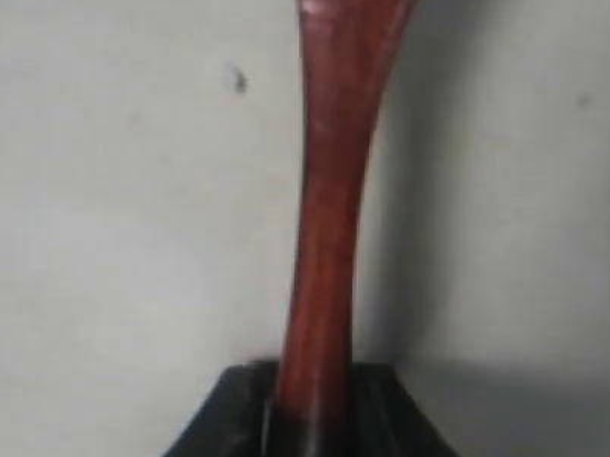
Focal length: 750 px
the spoon at (339, 162) / the spot at pixel (23, 131) distance: 4.3 centimeters
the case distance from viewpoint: No case in this image
the spot at pixel (546, 445) distance from viewpoint: 13.5 centimeters
the spot at pixel (569, 92) camera distance: 10.3 centimeters
